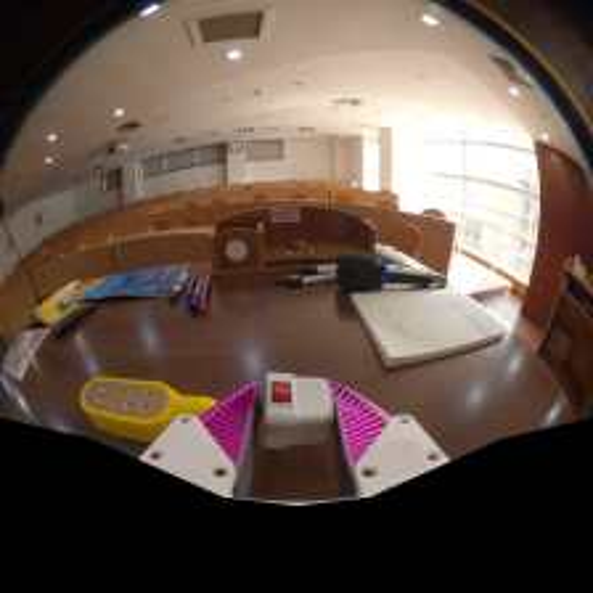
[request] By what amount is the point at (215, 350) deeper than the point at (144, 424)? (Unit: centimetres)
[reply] 15
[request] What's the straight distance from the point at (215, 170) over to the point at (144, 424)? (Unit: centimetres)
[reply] 726
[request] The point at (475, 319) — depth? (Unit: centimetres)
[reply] 33
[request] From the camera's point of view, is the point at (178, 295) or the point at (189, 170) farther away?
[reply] point at (189, 170)
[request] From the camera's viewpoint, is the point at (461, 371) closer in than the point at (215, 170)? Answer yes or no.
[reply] yes
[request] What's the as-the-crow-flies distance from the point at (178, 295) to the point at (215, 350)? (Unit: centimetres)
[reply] 22
